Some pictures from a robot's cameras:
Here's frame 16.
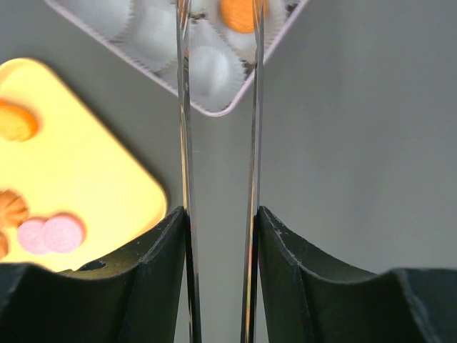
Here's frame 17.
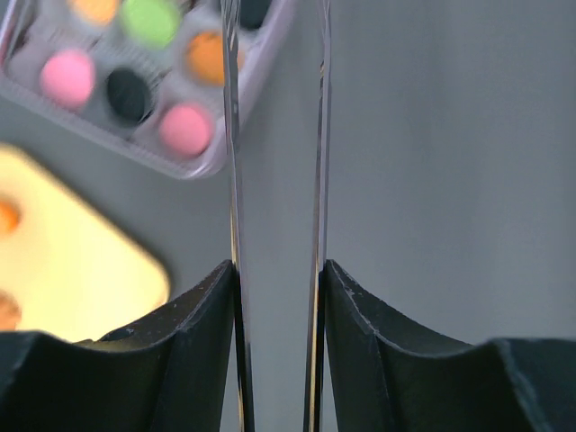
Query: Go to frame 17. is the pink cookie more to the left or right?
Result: left
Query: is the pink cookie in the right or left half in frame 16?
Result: left
